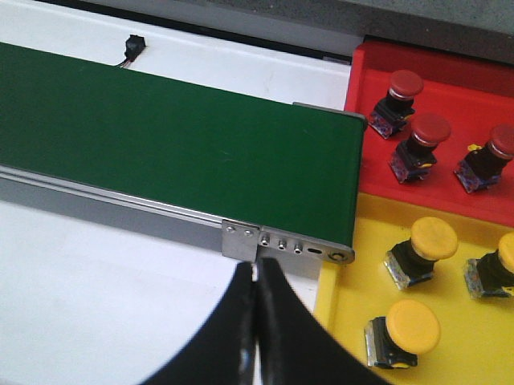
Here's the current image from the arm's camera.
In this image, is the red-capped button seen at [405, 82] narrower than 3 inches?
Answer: Yep.
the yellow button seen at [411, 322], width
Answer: About 1.4 inches.
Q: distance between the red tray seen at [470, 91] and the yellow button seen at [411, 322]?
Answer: About 15.0 inches.
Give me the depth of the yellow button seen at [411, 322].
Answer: About 11.1 inches.
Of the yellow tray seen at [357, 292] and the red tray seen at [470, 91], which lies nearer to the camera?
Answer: The yellow tray.
